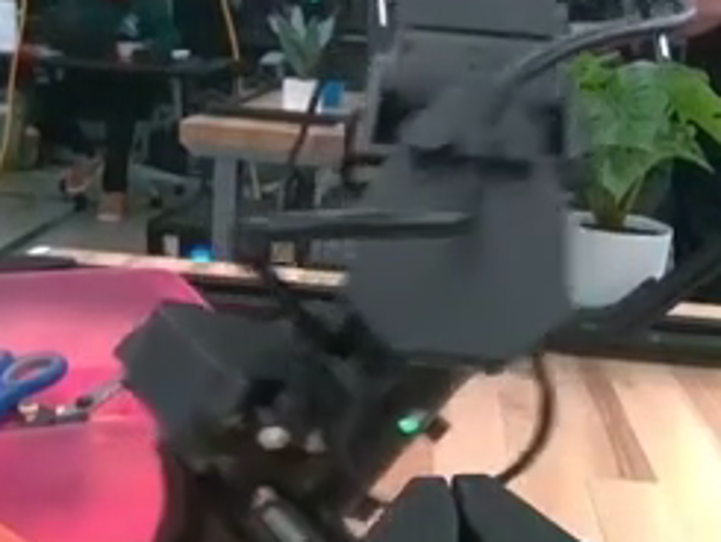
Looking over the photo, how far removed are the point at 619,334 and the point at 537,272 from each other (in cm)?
51.2

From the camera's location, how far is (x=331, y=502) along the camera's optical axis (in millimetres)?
322

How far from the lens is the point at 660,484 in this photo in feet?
1.80

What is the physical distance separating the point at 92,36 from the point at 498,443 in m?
3.53

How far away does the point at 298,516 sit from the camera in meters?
0.32

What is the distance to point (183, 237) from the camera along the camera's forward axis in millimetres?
2782

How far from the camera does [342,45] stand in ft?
7.95

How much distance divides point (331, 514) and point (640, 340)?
1.613 feet

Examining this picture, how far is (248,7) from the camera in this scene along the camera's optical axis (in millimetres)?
3894

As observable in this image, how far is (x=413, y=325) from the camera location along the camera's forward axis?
10.84 inches

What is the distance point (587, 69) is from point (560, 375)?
26.4 centimetres

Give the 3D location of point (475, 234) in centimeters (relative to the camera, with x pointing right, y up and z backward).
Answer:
(3.3, 1.0, -27.6)

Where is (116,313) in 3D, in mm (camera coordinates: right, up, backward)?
(-167, -30, -657)

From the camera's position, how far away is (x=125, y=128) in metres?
3.90

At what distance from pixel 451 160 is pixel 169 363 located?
0.362ft

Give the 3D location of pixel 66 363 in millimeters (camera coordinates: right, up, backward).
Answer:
(-185, -59, -601)

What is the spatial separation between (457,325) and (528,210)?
0.04 metres

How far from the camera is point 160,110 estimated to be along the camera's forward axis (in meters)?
3.90
